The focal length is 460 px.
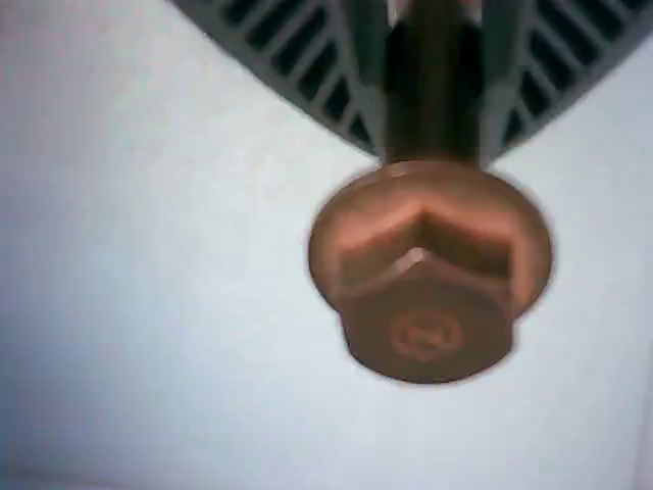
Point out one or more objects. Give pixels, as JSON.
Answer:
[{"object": "bolt", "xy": [429, 276]}]

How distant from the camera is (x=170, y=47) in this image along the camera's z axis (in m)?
0.282

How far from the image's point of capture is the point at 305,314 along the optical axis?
0.288 metres

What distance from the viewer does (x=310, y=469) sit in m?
0.290

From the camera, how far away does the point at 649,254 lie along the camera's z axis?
0.288 m

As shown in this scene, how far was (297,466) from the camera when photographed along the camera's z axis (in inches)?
11.42

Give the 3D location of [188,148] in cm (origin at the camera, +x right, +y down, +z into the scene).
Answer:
(-8.5, -5.9, 28.5)

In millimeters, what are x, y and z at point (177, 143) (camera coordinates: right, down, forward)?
(-92, -63, 285)

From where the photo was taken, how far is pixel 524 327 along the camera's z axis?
0.289 metres

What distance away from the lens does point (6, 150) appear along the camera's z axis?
0.931 ft

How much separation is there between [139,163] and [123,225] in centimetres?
3.9

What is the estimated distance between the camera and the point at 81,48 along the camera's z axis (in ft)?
0.919

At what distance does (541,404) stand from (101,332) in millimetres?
278

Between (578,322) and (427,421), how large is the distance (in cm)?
11.3

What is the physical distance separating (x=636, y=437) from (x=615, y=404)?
26mm
